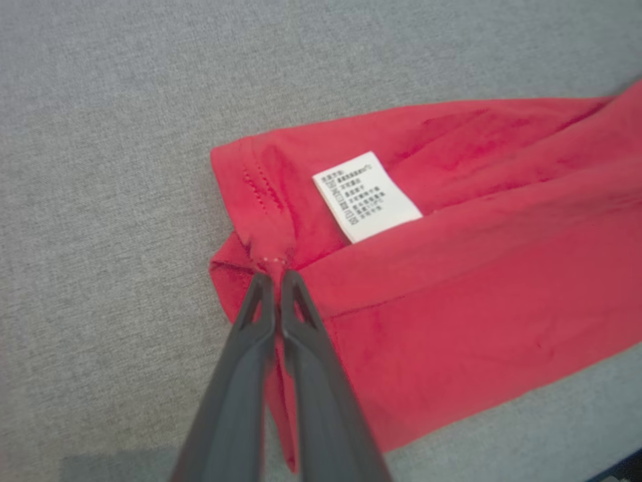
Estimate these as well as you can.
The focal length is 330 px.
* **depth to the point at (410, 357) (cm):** 13.7
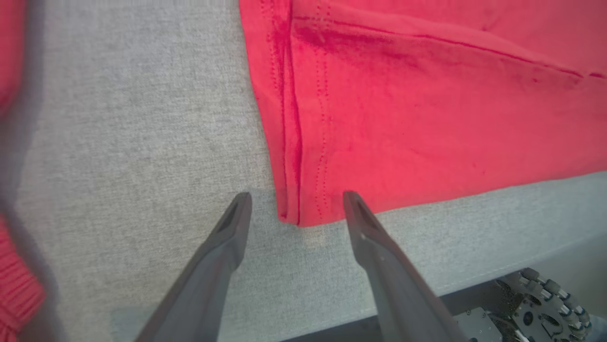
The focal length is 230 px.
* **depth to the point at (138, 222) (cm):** 11.0
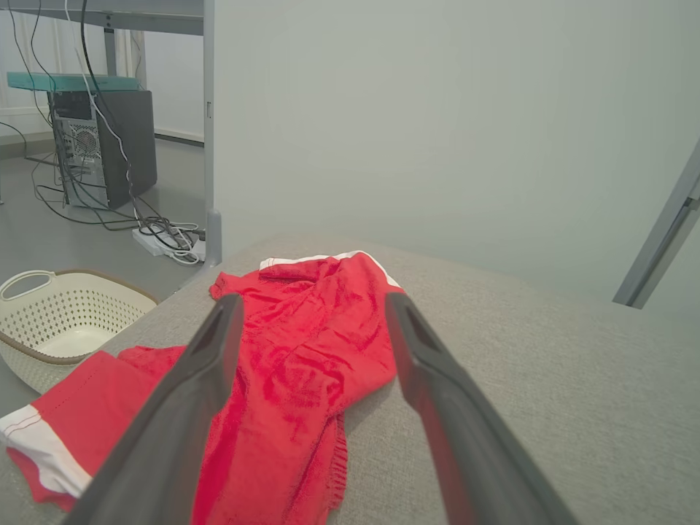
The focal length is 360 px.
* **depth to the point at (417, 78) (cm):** 71.3
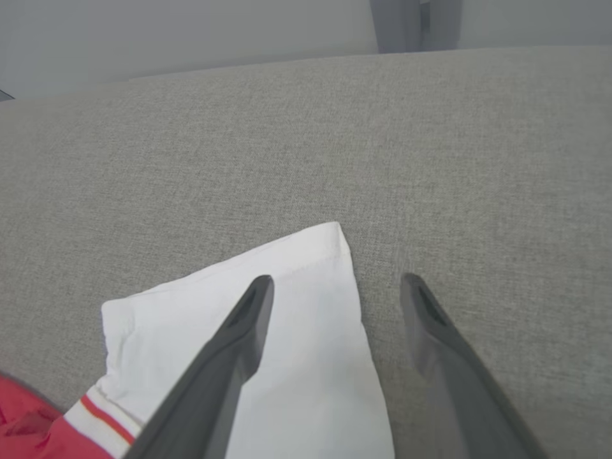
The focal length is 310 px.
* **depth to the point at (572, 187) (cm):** 11.6
